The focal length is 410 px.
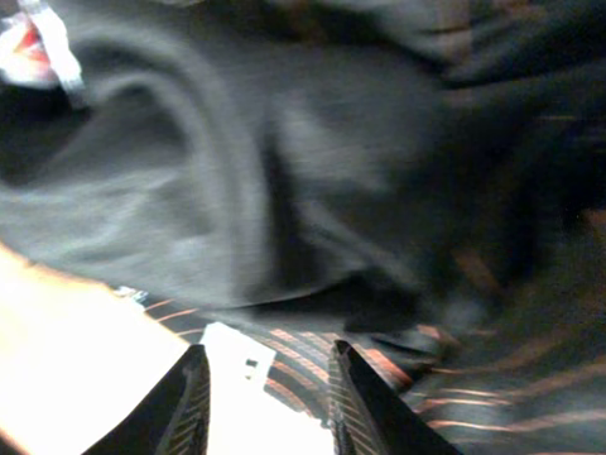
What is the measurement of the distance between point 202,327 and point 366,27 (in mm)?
119

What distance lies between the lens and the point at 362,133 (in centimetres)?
8.1

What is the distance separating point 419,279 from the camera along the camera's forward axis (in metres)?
0.089

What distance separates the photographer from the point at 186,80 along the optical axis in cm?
8.7

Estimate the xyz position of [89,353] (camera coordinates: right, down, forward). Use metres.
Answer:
(-0.111, 0.065, 0.203)

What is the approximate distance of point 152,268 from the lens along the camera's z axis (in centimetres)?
10.8

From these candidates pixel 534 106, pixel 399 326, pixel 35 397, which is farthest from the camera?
pixel 35 397

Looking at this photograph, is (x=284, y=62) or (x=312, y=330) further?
(x=312, y=330)

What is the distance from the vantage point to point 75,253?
0.368 feet

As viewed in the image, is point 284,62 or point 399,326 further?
point 399,326

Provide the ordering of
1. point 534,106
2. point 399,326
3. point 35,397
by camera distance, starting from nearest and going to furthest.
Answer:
1. point 534,106
2. point 399,326
3. point 35,397

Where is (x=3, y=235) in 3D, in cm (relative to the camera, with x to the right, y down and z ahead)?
(-9.0, 0.2, 11.5)

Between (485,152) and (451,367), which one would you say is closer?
(485,152)

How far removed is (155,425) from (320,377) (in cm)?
8.9

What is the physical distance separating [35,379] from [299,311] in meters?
0.228

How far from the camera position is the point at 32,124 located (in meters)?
0.110

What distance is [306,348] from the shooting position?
13.9 centimetres

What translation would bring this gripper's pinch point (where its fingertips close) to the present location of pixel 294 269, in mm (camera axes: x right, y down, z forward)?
(7, -25, 2)

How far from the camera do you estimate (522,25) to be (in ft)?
0.249

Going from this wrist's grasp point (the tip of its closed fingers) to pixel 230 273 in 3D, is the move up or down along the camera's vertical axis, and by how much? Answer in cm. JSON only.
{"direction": "up", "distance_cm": 2.3}

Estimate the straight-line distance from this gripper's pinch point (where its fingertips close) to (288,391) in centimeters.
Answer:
6.2

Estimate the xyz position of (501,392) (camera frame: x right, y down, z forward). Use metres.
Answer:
(0.044, 0.037, 0.096)

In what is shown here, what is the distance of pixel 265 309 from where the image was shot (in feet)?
0.342

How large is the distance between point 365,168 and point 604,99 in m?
0.044

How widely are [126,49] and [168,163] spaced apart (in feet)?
0.094

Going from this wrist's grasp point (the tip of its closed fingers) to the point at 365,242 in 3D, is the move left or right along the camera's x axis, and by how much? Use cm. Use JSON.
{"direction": "right", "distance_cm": 2.2}

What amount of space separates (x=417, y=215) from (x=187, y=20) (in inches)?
2.52
